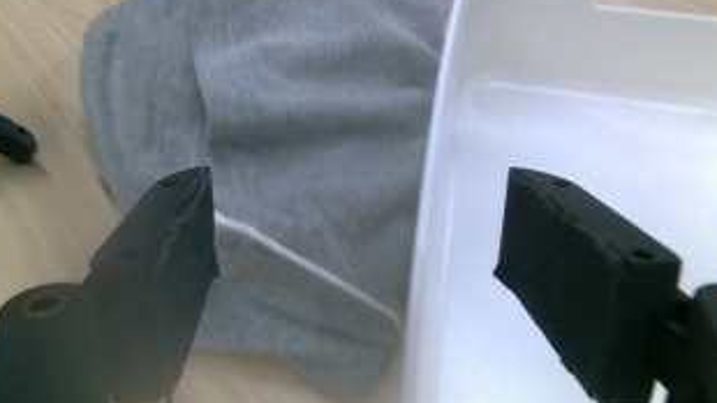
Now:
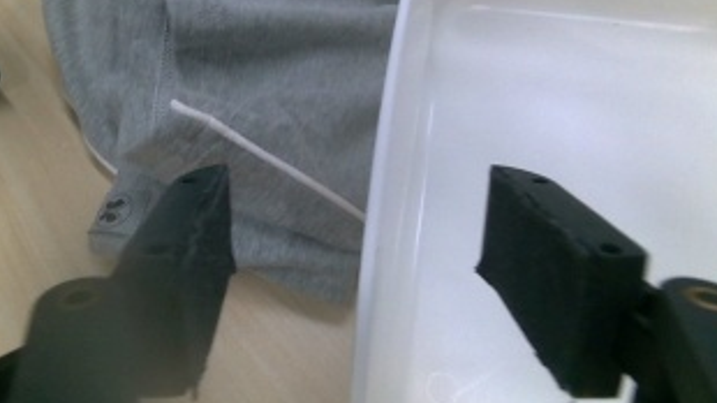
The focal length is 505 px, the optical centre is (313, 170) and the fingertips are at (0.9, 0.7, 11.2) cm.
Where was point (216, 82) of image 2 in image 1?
[246, 168]
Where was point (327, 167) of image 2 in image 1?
[354, 262]
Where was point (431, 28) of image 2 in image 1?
[455, 104]
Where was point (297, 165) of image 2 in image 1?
[327, 266]
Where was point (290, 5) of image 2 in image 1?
[318, 94]
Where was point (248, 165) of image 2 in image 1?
[282, 269]
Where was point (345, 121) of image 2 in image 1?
[371, 214]
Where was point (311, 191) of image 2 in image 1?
[340, 291]
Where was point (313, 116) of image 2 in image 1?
[341, 210]
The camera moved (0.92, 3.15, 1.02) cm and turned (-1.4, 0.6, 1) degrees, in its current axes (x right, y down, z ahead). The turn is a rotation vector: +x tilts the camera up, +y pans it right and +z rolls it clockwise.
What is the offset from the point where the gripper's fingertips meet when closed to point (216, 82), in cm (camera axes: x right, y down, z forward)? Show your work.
Match in image 1: (246, 168)
Lens distortion: small
With the camera's turn undone = (246, 168) rotated by (1.4, -0.6, -1) degrees = (240, 157)
Shift in y = 157 - 82 = 75 px
Pixels from centre = 157 - 170 = -13 px
Depth = (focal length · move down - pixels from centre · move ahead) / shift = (505 · 3.15 - (-13) · 1.02) / 75 = (1590.75 - (-13.26)) / 75 = 1604.01 / 75 = 21.4 cm
Right of the camera = (x - centre x) · depth / focal length = (216 - 313) · 21.4 / 505 = -4.1 cm
Down from the camera = (y - centre y) · depth / focal length = (82 - 170) · 21.4 / 505 = -3.7 cm
From the fingertips = (right, down, depth) - fingertips = (-4.1, -3.7, 21.4) - (0.9, 0.7, 11.2) = (-5.0, -4.4, 10.2) cm
Between the fingers? no
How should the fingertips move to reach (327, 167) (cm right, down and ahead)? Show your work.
Match in image 1: (354, 262)
Lens distortion: small
With the camera's turn undone = (354, 262) rotated by (1.4, -0.6, -1) degrees = (350, 249)
Shift in y = 249 - 167 = 82 px
Pixels from centre = 249 - 170 = 79 px
Depth = (focal length · move down - pixels from centre · move ahead) / shift = (505 · 3.15 - 79 · 1.02) / 82 = (1590.75 - 80.58) / 82 = 1510.17 / 82 = 18.4 cm
Right of the camera = (x - centre x) · depth / focal length = (327 - 313) · 18.4 / 505 = 0.5 cm
Down from the camera = (y - centre y) · depth / focal length = (167 - 170) · 18.4 / 505 = -0.1 cm
From the fingertips = (right, down, depth) - fingertips = (0.5, -0.1, 18.4) - (0.9, 0.7, 11.2) = (-0.4, -0.8, 7.2) cm
Between the fingers? no
